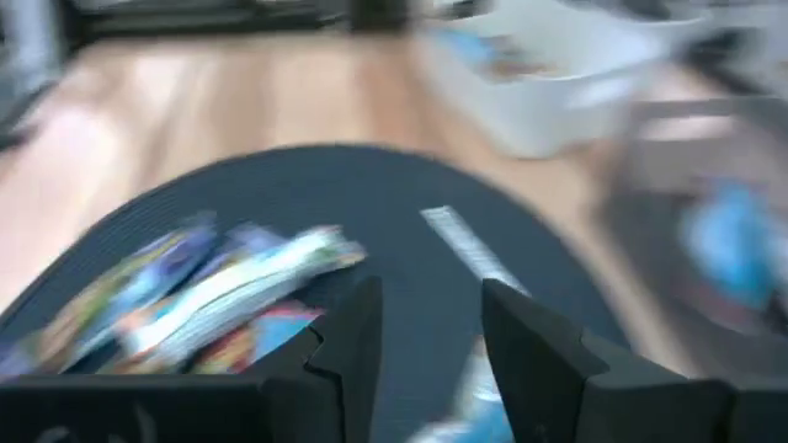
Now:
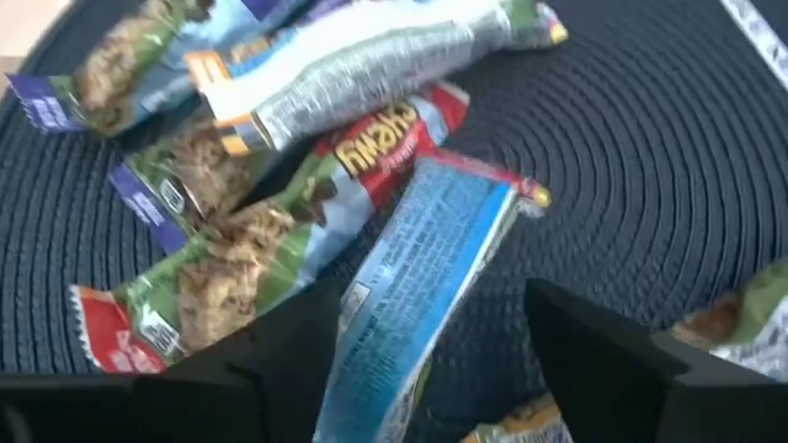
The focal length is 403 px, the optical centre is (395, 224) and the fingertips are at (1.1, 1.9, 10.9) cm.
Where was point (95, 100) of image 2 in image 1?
[50, 353]
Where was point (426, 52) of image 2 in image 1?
[266, 289]
